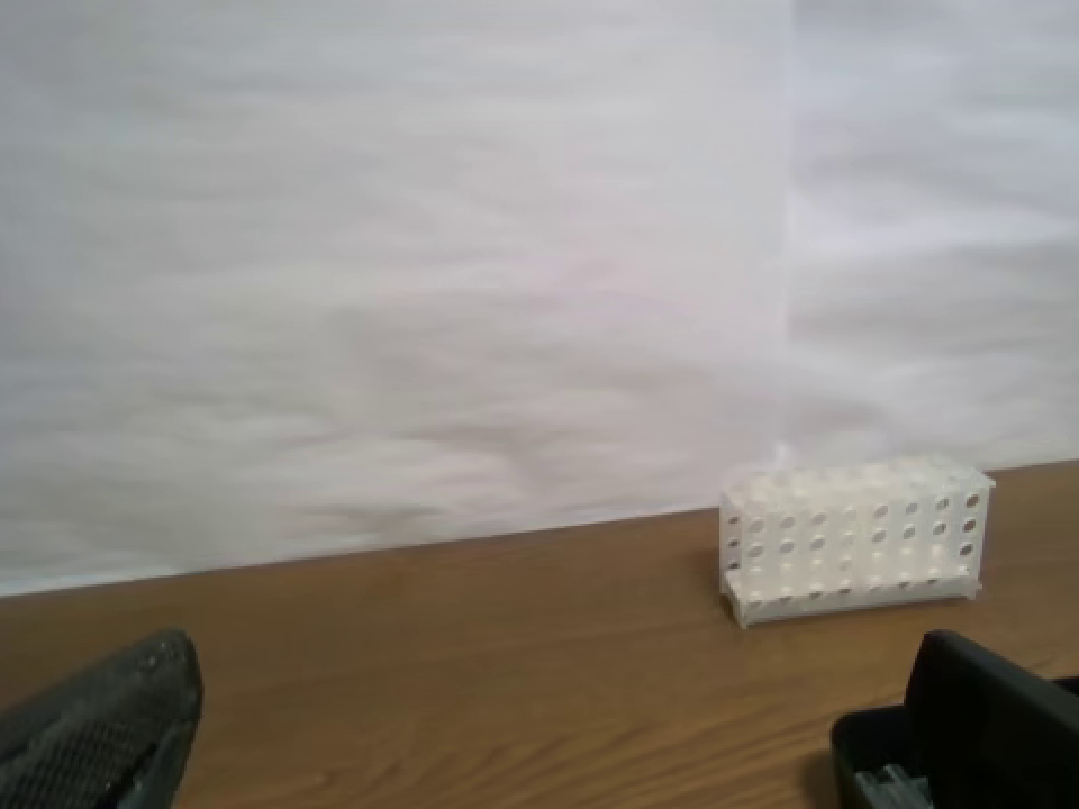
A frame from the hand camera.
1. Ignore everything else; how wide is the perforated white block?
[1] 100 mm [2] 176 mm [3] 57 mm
1
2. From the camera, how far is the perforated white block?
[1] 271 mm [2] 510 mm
2
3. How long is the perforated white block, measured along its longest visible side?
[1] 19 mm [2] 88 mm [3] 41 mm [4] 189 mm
4
